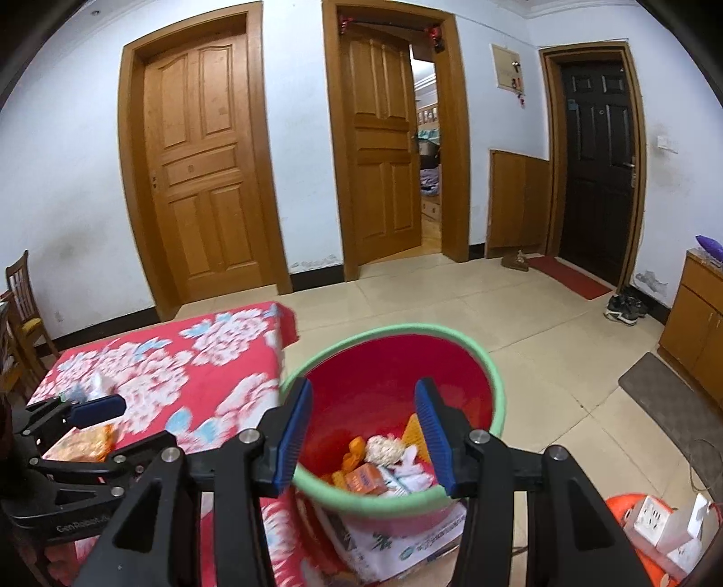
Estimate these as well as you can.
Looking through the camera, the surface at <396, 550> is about 11.6 inches away.
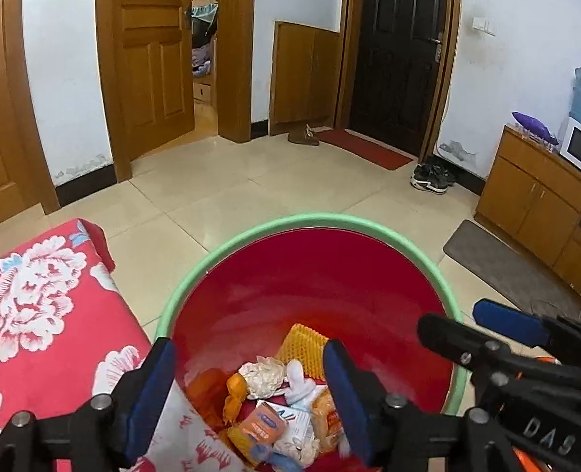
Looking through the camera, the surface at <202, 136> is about 80.4 inches away.
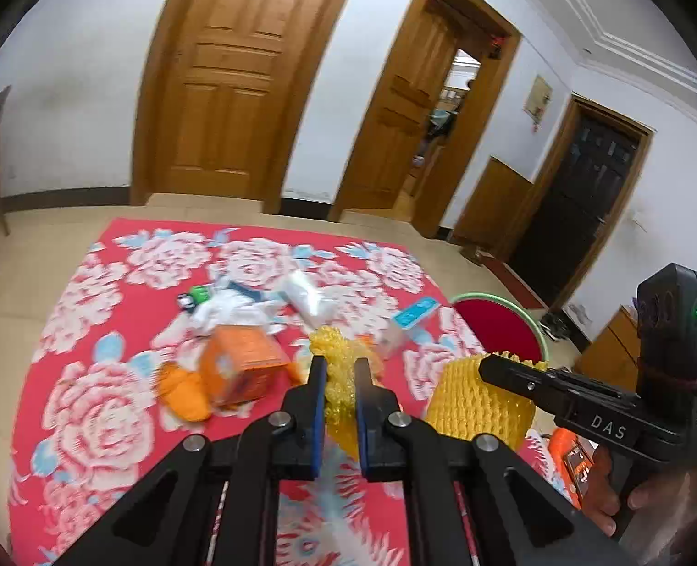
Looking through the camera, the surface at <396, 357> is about 12.0 inches away.
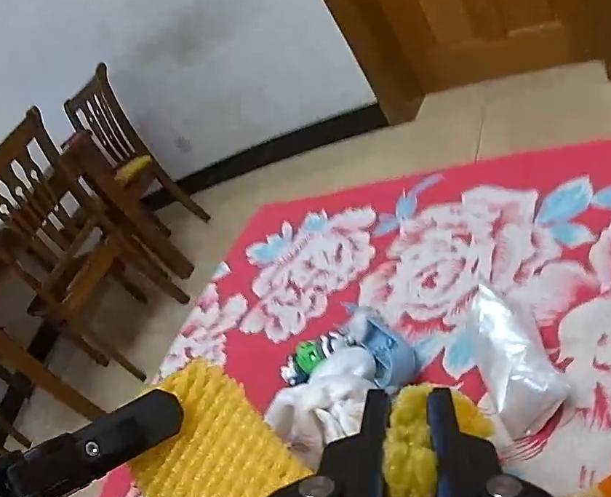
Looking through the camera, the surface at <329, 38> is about 61.9 inches away.
